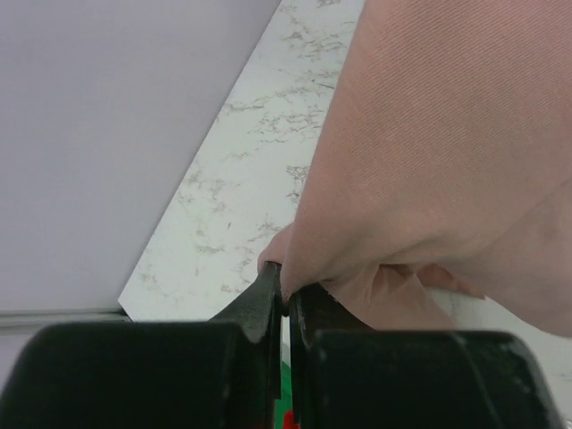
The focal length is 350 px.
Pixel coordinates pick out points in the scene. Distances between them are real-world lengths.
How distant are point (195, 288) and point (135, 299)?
173mm

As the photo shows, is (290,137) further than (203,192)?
No

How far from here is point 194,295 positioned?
25.54 inches

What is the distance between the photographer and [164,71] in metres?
0.599

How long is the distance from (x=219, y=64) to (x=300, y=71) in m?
0.162

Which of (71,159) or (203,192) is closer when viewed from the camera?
(71,159)

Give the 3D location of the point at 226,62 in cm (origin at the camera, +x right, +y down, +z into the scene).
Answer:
(-12.5, -29.7, 67.3)

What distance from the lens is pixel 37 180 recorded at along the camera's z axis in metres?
0.541

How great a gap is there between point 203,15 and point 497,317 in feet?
2.089

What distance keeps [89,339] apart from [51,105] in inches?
23.71

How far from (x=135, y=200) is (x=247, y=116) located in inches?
10.72

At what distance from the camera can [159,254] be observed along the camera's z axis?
2.359 feet

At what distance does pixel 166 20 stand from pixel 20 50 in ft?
0.695

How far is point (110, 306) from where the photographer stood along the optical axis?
0.761m

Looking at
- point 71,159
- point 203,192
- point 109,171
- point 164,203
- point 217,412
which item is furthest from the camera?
point 164,203

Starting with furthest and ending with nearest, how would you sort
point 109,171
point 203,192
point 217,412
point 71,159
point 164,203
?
point 164,203, point 203,192, point 109,171, point 71,159, point 217,412

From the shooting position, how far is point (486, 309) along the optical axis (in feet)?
1.354

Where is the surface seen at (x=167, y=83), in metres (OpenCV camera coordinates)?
(-0.217, -0.233, 0.612)

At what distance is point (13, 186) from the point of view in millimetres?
521

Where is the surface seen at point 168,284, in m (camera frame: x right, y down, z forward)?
(-0.242, 0.136, 0.689)

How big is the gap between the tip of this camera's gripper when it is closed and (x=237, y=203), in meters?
0.502

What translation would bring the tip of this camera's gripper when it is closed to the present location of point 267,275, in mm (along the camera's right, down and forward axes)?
(-6, 1, -36)

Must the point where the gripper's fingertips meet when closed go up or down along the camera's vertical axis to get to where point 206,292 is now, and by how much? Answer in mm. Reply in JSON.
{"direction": "down", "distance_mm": 121}

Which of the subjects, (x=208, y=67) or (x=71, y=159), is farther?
(x=208, y=67)

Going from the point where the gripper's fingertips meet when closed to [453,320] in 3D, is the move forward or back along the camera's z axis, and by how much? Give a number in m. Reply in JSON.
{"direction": "forward", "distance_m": 0.269}

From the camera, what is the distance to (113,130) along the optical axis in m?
0.586

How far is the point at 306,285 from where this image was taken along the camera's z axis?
0.103 metres
